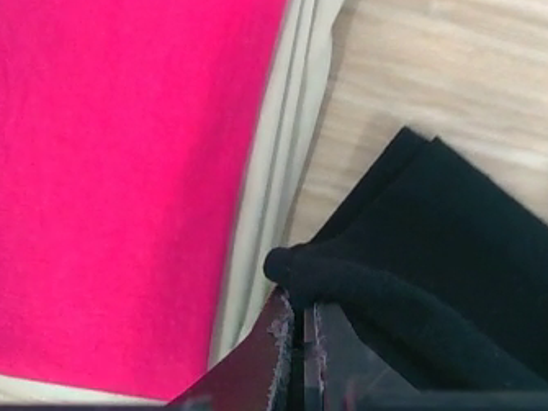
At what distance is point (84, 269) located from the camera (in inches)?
7.41

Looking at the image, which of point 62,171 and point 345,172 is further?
point 345,172

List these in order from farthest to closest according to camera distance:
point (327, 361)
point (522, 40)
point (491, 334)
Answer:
point (522, 40), point (491, 334), point (327, 361)

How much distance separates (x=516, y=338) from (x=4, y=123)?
15.9cm

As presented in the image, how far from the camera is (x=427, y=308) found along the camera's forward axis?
0.590 ft

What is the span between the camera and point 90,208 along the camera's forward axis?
0.617ft

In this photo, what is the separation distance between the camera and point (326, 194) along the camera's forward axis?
21.2cm

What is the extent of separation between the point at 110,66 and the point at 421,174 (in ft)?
0.32

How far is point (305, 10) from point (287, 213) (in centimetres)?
6.3

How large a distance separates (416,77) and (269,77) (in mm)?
51

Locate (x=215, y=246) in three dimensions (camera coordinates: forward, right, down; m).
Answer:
(0.190, -0.017, 0.012)

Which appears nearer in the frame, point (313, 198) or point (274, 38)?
point (274, 38)

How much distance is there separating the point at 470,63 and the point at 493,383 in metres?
0.10

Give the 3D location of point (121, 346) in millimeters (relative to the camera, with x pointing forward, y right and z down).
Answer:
(189, -44, 41)

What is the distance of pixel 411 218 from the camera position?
7.53 inches

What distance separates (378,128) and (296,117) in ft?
0.09

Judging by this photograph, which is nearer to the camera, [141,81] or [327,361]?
[327,361]

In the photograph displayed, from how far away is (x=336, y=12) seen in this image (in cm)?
20.2

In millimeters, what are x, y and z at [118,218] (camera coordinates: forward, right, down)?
(188, -44, 4)

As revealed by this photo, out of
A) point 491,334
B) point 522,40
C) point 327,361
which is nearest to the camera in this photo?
point 327,361

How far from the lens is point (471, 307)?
0.18 metres

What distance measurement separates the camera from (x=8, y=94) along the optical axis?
0.19 m

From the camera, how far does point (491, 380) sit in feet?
0.57
